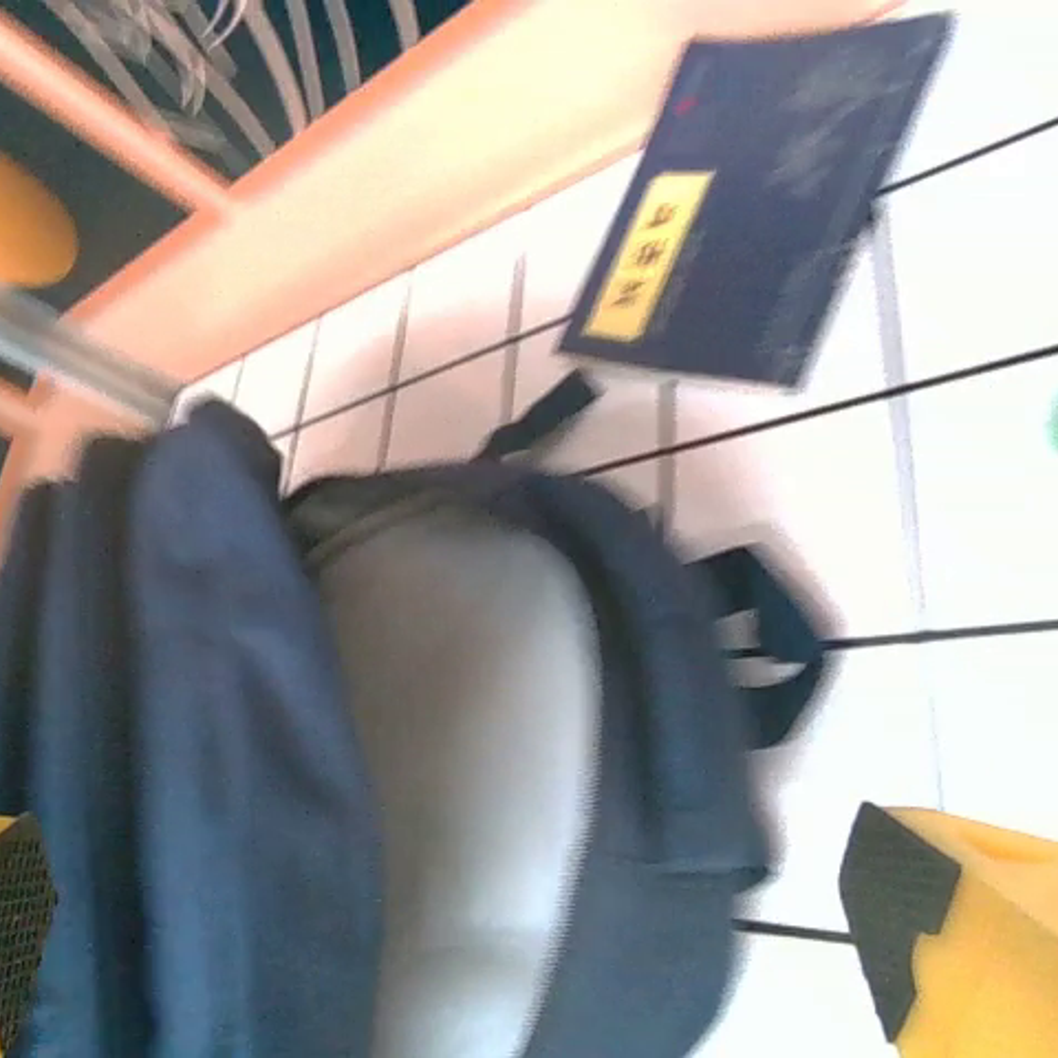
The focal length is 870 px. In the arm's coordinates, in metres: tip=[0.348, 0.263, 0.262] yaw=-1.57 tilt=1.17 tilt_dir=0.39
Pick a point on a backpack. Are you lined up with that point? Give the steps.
Backpack: pixel (184, 728)
Where the gripper would land if lowered straight down: (1029, 986)
Gap right in the picture ≈ -0.143 m
Gap up in the picture ≈ 0.064 m
Picture right, in the arm's axes = (cos(yaw), sin(yaw)) = (cos(-1.57), sin(-1.57)) = (0.001, -1.000)
Picture up, in the arm's axes = (-sin(yaw), cos(yaw)) = (1.000, 0.001)
Move = gap right × picture right + gap up × picture up = -0.143 × (0.001, -1.000) + 0.064 × (1.000, 0.001) = (0.064, 0.143) m
New position = tip + move = (0.348, 0.263) + (0.064, 0.143) = (0.412, 0.406) m
Distance to move = √(0.064² + 0.143²) = 0.157 m
Lined up (within 0.02 m)? 0.157 ≥ 0.02, so no
